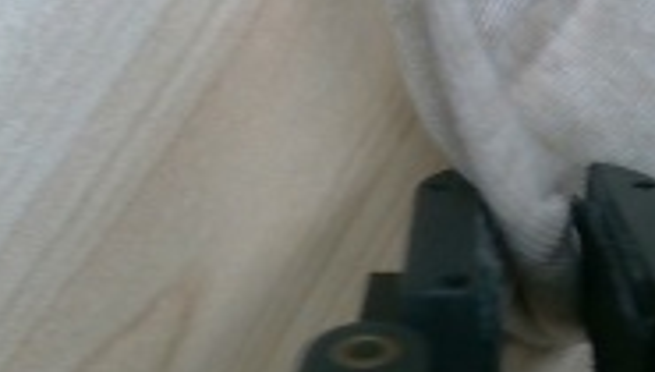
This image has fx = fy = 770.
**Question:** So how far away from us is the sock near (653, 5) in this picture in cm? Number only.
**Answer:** 9.2

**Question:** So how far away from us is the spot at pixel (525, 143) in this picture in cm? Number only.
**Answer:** 9.2

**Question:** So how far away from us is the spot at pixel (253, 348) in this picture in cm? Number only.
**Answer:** 10.6

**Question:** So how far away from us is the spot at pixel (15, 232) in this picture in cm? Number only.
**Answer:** 10.6

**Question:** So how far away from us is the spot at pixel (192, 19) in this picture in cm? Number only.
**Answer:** 10.8

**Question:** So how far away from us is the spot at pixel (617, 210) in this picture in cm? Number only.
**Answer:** 8.3

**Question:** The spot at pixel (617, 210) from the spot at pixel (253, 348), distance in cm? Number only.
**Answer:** 5.2

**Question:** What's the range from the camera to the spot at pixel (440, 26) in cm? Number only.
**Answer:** 9.1

